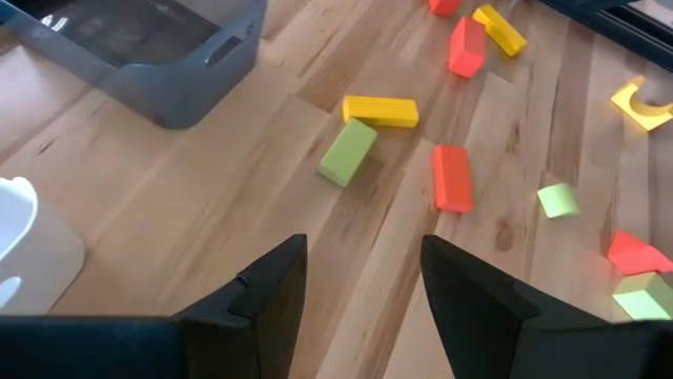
Horizontal centring requires the light green block seen at x=557, y=198 to move toward the left.
The yellow bar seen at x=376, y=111 is the target; the vertical direction the light green block seen at x=557, y=198 needs to travel in the image is up.
The horizontal direction the yellow bar must move in the image to reach the light green block seen at x=557, y=198 is right.
